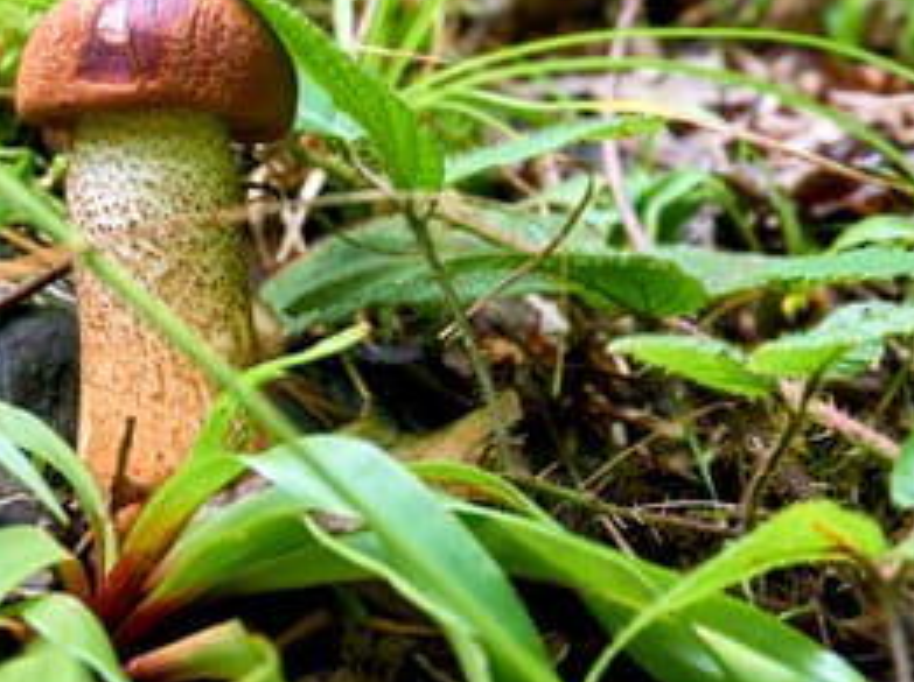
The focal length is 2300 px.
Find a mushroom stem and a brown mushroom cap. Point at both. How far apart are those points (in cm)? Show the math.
Mushroom stem: at (173, 260), depth ≈ 44.8 cm
Brown mushroom cap: at (155, 54), depth ≈ 42.9 cm
Gap across the image ≈ 3.9 cm
Depth gap = 44.8 - 42.9 = 1.9 cm
Straight-line distance = √(gap across the image² + depth gap²) = √(3.9² + 1.9²) = 4.3 cm
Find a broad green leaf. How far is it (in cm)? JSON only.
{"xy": [467, 274], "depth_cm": 48.9}
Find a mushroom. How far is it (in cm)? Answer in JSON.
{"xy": [152, 190], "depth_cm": 44.8}
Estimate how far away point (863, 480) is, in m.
0.456
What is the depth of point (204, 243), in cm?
45.1
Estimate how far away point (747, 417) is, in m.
0.472
